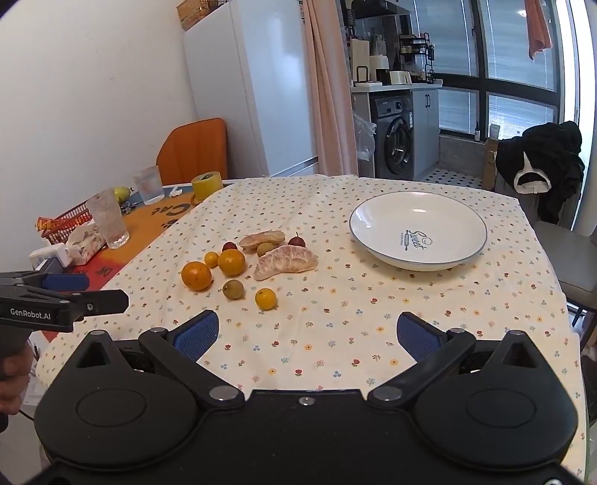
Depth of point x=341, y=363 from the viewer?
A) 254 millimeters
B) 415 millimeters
A

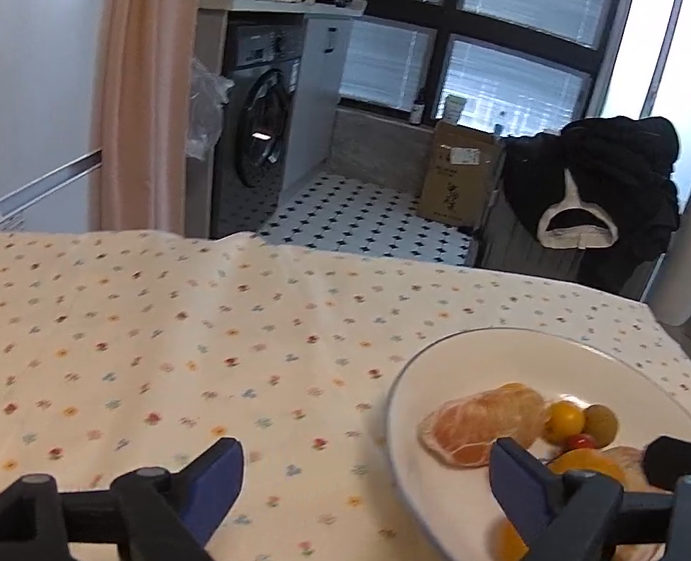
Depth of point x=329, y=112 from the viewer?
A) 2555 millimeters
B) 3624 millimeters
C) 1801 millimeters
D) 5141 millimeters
A

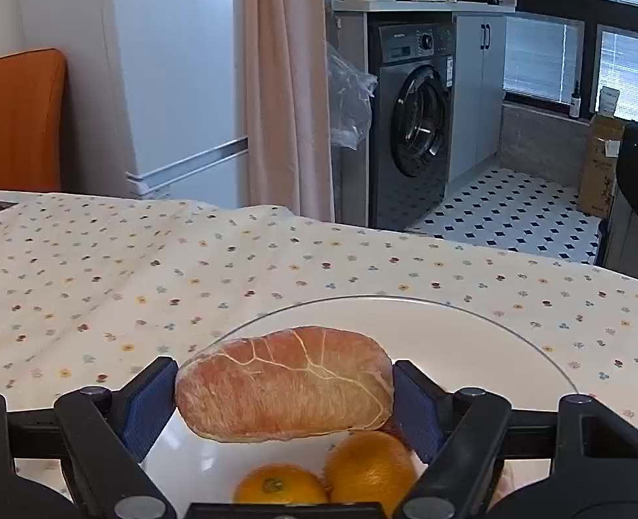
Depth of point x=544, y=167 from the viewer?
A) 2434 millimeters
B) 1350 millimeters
A

